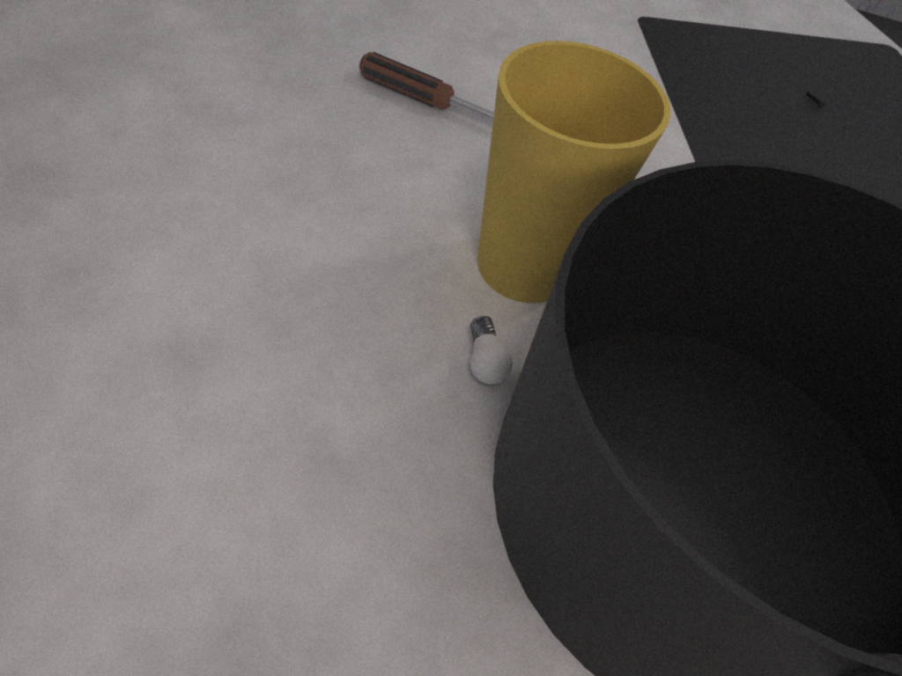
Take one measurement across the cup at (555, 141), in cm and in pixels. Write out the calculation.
True span ≈ 12.4 cm
Edges: (478, 266), (611, 52)
Apparent span = sqrt((611 - 478)^2 + (266 - 52)^2) = 252 px
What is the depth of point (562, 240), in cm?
33.7
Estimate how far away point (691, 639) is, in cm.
20.9
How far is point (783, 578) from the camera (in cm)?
30.5
